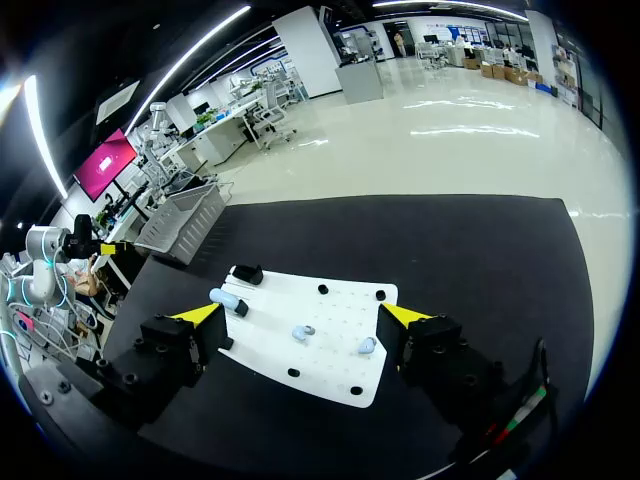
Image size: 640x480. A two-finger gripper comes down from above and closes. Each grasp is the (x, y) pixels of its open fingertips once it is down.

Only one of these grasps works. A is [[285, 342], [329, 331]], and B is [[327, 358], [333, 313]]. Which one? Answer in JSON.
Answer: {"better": "A", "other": "misses"}

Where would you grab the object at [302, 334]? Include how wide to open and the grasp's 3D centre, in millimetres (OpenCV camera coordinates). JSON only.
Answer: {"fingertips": [[300, 352], [315, 317]], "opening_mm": 50, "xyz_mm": [0, 129, 247]}

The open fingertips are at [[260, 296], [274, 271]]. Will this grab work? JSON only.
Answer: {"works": false, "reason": "slips"}

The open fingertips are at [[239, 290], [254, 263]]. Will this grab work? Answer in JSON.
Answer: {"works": true}

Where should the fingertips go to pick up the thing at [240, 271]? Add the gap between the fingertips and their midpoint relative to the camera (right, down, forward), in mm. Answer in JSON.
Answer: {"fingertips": [[242, 290], [254, 265]], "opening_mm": 52, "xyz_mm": [-102, 77, 351]}

